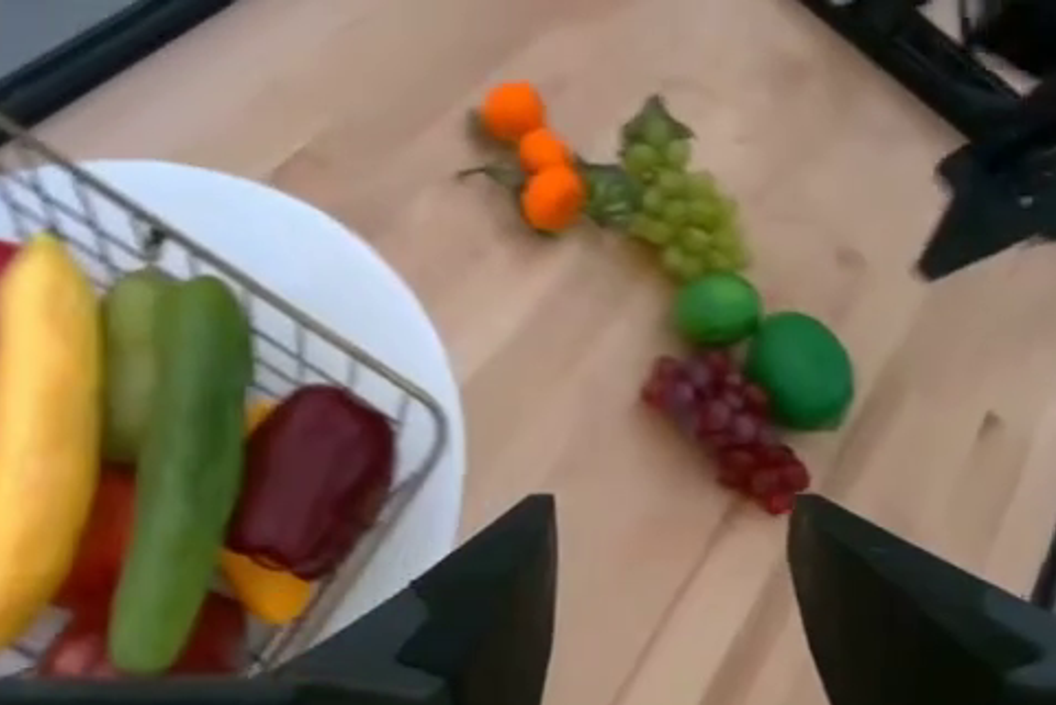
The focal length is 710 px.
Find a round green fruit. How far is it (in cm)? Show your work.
Pixel: (719, 299)
Endpoints: (675, 308), (760, 308)
Span in pixels = 760 - 675 = 85 px
Actual span ≈ 5.8 cm
Distance from the camera = focal length · actual span / span in pixels = 710 · 5.8 / 85 = 48.4 cm
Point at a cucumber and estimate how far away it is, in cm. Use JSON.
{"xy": [192, 453], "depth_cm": 27.9}
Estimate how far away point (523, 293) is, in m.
0.485
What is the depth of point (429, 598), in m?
0.070
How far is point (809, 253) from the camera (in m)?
0.569
